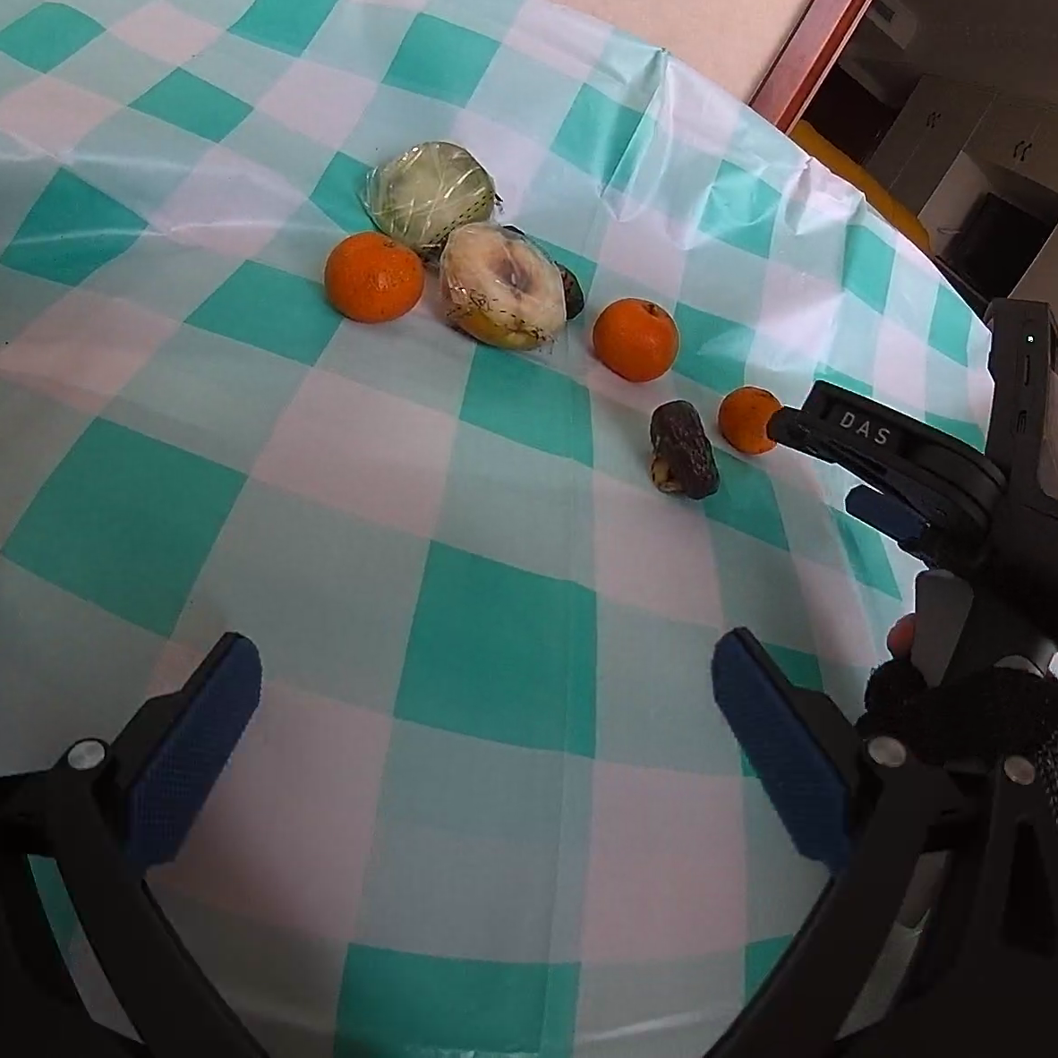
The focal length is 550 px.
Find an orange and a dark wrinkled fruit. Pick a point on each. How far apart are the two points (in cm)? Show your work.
Orange: at (636, 337), depth ~ 25.4 cm
Dark wrinkled fruit: at (681, 465), depth ~ 21.0 cm
Offset across the image ~ 6.4 cm
Depth offset = 25.4 - 21.0 = 4.4 cm
Distance = sqrt(offset across the image**2 + depth offset**2) = sqrt(6.4**2 + 4.4**2) = 7.8 cm
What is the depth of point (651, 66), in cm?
26.8
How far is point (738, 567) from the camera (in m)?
0.211
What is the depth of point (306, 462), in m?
0.163
